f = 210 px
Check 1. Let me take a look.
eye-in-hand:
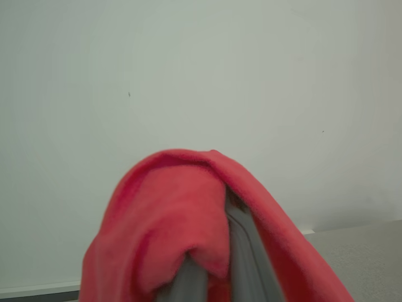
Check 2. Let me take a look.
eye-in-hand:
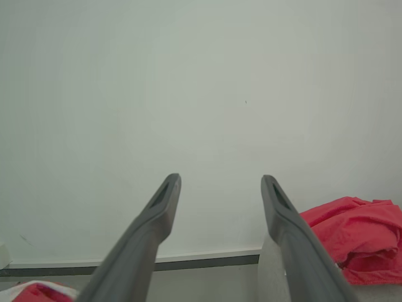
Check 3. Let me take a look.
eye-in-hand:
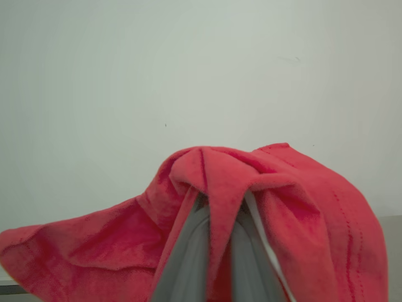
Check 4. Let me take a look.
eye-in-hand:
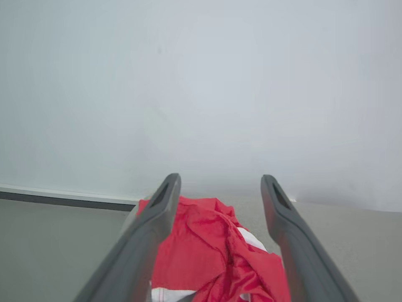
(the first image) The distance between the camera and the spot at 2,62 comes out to 0.41 m.
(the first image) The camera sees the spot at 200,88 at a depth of 0.48 m.
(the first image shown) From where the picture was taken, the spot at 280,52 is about 0.48 m away.
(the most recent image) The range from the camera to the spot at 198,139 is 0.64 m.
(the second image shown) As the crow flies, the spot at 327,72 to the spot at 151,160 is 0.59 m.
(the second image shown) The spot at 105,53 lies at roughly 0.62 m from the camera.
